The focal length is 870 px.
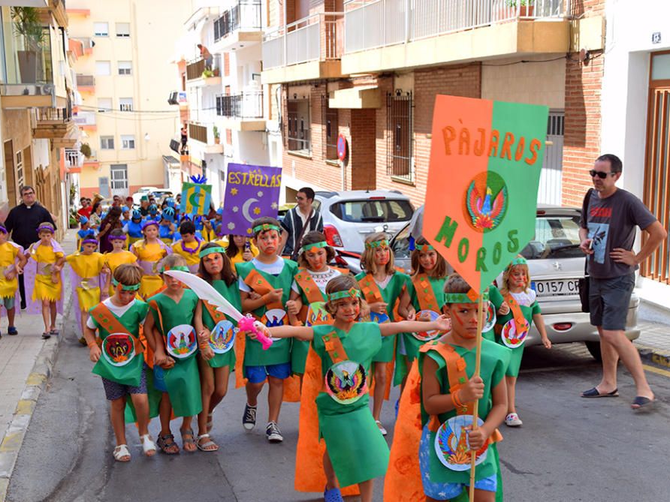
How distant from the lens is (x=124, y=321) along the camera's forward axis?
6.26 m

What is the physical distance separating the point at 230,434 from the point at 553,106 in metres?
8.51

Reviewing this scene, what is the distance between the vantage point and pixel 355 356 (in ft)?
16.9

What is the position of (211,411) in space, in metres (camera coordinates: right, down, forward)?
(-0.98, 1.27, 6.91)

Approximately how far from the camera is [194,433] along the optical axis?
23.3 ft

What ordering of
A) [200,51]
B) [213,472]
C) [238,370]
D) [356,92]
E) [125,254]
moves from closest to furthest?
[213,472] < [238,370] < [125,254] < [356,92] < [200,51]

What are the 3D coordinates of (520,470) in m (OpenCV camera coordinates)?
(1.27, 1.50, 6.00)

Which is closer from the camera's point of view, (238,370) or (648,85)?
(238,370)

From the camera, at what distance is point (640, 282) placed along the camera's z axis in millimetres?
11077

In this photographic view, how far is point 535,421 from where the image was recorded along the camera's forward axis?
7006mm

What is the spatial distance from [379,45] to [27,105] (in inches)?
295

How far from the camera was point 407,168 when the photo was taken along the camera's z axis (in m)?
20.4

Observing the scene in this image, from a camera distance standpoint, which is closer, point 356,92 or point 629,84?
point 629,84

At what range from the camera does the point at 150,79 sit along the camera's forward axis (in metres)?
67.8

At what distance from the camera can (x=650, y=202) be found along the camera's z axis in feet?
36.6

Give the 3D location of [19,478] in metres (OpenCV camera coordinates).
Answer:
(-2.21, 1.59, 6.08)

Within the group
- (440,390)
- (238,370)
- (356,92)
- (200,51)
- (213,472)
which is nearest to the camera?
(440,390)

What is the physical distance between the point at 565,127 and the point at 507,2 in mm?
2209

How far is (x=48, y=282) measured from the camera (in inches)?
423

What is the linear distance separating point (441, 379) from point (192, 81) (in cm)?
5094

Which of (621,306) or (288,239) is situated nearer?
(621,306)

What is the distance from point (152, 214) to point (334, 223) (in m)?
7.11

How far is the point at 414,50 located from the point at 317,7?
10.8 meters
